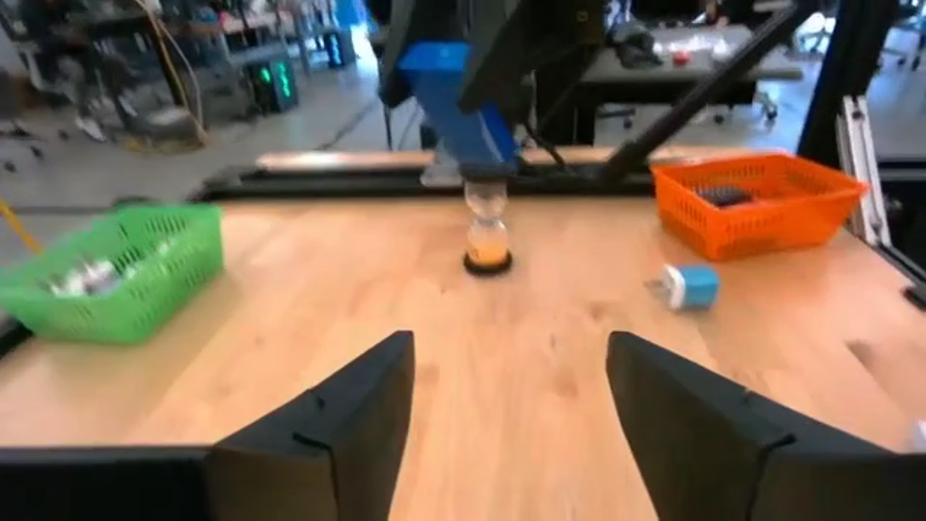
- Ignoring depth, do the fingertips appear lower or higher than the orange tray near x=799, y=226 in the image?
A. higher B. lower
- B
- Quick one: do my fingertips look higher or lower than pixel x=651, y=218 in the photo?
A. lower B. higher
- A
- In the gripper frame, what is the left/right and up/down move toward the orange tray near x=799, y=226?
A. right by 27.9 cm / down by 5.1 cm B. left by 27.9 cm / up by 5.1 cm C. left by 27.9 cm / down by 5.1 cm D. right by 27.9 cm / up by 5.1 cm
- A
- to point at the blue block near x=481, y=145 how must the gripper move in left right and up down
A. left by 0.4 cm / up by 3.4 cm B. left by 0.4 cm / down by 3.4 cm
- A
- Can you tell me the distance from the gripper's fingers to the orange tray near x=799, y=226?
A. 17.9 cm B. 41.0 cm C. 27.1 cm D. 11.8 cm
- B
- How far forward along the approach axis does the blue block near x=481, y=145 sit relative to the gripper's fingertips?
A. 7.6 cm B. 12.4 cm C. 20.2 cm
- B
